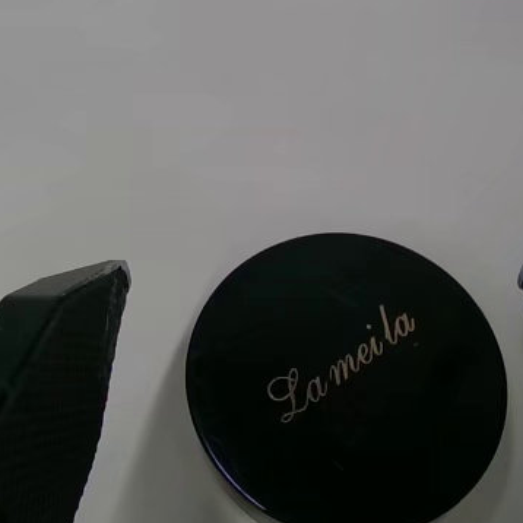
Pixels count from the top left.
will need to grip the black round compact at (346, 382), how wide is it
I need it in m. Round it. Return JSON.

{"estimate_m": 0.05}

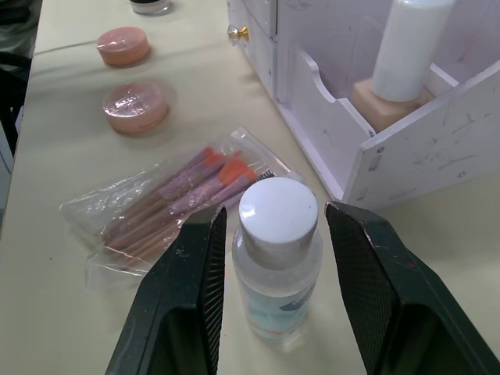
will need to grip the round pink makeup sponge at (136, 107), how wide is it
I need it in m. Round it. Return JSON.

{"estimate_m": 0.05}

